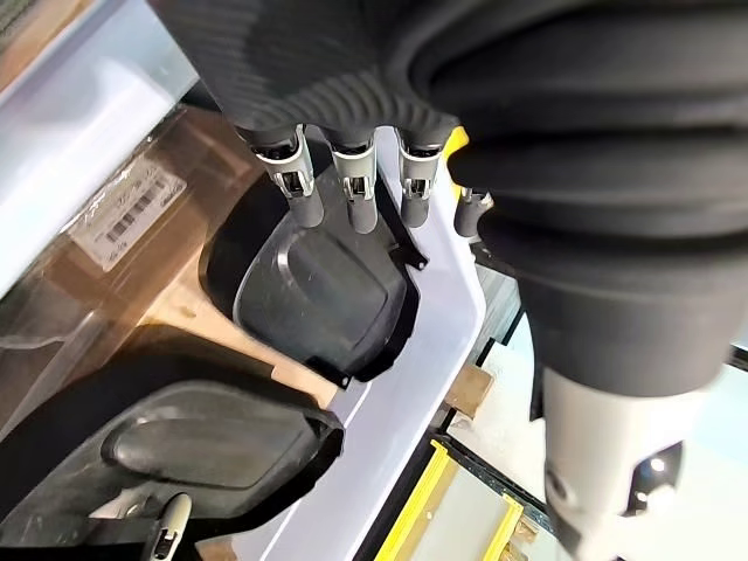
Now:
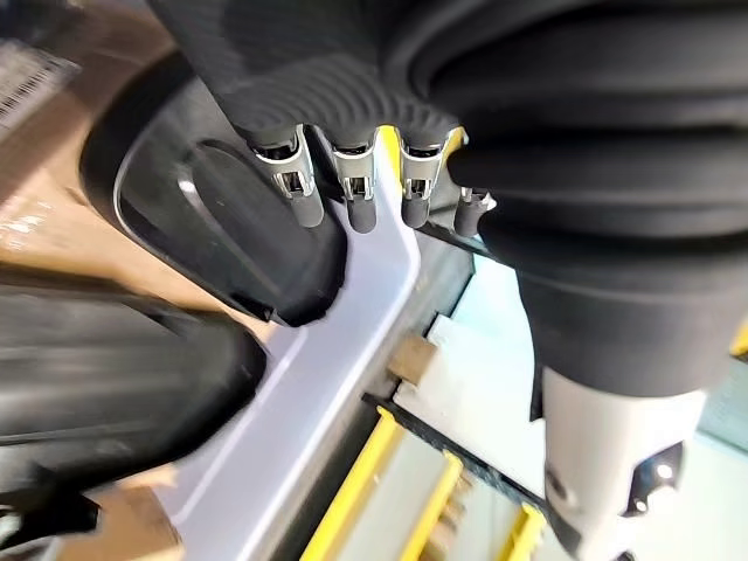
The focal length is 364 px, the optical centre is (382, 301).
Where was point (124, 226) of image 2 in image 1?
[235, 319]
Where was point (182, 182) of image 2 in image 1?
[279, 271]
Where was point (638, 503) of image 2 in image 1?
on the gripper
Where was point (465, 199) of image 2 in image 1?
on the gripper
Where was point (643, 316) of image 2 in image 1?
on the gripper
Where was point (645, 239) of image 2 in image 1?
on the gripper
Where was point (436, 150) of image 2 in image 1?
on the gripper
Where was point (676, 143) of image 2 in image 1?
on the gripper
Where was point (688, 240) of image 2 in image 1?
on the gripper
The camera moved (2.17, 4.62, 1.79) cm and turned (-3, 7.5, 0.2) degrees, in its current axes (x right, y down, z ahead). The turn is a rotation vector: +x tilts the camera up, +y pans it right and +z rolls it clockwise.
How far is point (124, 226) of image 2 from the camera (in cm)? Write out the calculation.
In image 1: (235, 319)
Lens distortion: small
Without the rotation = (235, 319) rotated by (3, -7.5, -0.2) degrees = (176, 301)
Parallax in y = 301 − 226 = 75 px
Pixels from centre = 301 − 301 = 0 px
Depth = (focal length × move down − pixels from centre × move ahead) / parallax = (364 × 4.62 − 0 × 1.79) / 75 = (1681.68 − 0) / 75 = 1681.68 / 75 = 22.4 cm
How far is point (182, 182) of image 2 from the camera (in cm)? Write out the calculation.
In image 1: (279, 271)
Lens distortion: small
Without the rotation = (279, 271) rotated by (3, -7.5, -0.2) degrees = (224, 250)
Parallax in y = 250 − 182 = 68 px
Pixels from centre = 250 − 301 = -51 px
Depth = (focal length × move down − pixels from centre × move ahead) / parallax = (364 × 4.62 − (-51) × 1.79) / 68 = (1681.68 − (-91.29)) / 68 = 1772.97 / 68 = 26.1 cm
